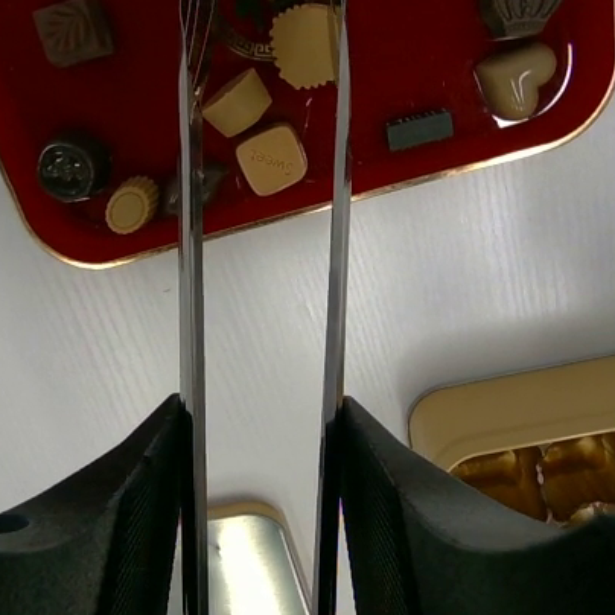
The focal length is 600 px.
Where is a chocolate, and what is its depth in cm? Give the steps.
Pixel: (75, 31)
Edge pixels: (42, 41), (106, 22)
Apparent span = √((106 − 42)² + (41 − 22)²) = 67 px
Physical span ≈ 2.5 cm
Distance = focal length × physical span / apparent span = 600 × 2.5 / 67 = 22.4 cm
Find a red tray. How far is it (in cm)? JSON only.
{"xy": [419, 35], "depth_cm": 23.2}
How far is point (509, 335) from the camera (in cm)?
28.3
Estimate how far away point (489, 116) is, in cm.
24.2
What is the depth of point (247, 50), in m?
0.233
